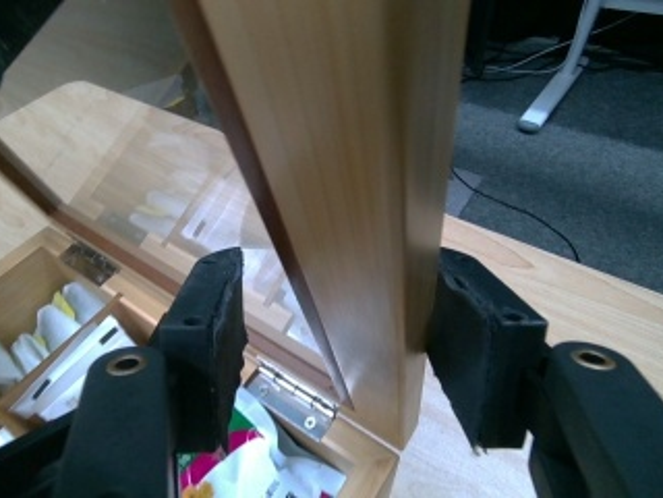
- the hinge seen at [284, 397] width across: 1.5 centimetres
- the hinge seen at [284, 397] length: 3.7 centimetres
